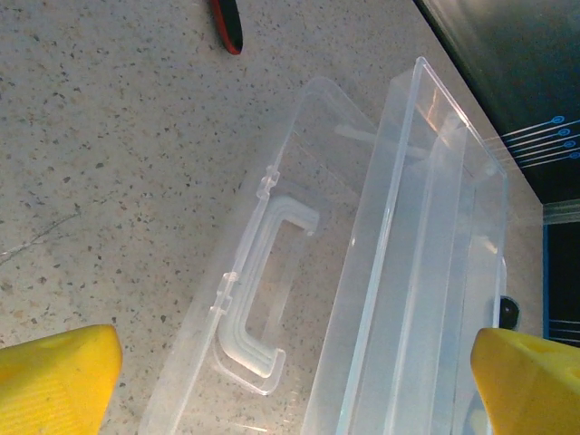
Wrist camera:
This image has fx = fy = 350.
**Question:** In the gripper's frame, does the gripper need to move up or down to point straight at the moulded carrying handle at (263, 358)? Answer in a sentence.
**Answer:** In the gripper's frame, the vertical direction toward the moulded carrying handle at (263, 358) is down.

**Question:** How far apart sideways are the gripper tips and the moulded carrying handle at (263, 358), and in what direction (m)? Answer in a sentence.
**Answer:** The lateral shift required before the jaws line up with the moulded carrying handle at (263, 358) is 0.022m left.

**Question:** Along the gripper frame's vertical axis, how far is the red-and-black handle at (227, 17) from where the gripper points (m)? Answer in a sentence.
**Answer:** The TCP, moving up or down in the tool frame to center on the red-and-black handle at (227, 17), needs to go 0.086m up.

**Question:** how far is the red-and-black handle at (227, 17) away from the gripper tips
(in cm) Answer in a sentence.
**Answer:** The red-and-black handle at (227, 17) lies roughly 24.3cm from the fingertips.

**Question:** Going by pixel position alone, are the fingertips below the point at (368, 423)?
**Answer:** No.

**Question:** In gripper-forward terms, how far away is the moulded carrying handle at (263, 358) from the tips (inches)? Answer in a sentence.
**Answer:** The approach depth from the fingertips to the moulded carrying handle at (263, 358) is about 4.3in.

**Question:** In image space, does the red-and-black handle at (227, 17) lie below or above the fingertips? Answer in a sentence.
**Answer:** In the frame, the red-and-black handle at (227, 17) is above the fingertips.

